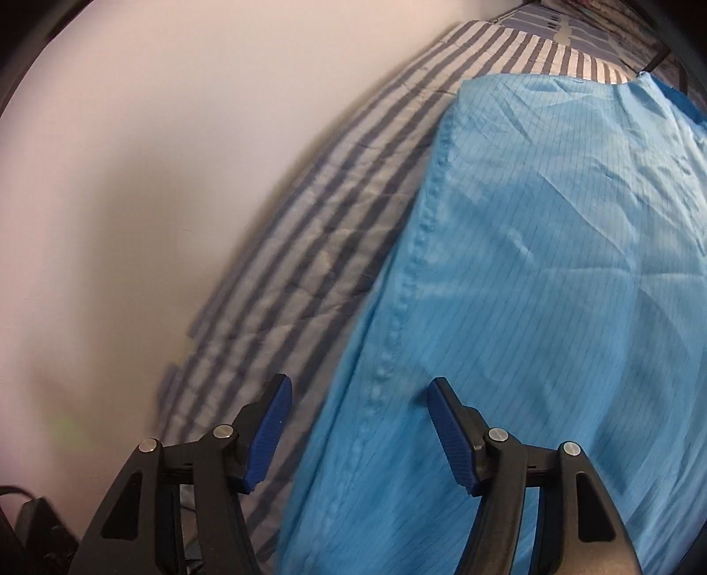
the surface at x=515, y=454 to the surface at x=296, y=520 dist (cm) ... 12.2
lens-to-surface at x=295, y=497 distance (cm) ... 12.0
less depth (the surface at x=359, y=493 vs the surface at x=297, y=315) ... surface at x=359, y=493
straight-line distance the surface at x=229, y=395 to the surface at x=297, y=315 (cm) ... 7.4
the surface at x=371, y=281 depth (cm) ... 15.5
depth of the surface at x=229, y=395 (cm) ... 16.5
more remote of the surface at x=296, y=520 and the surface at x=515, y=454 ... surface at x=296, y=520
est. distance the surface at x=359, y=493 to the surface at x=295, y=497 (cm) ... 3.8
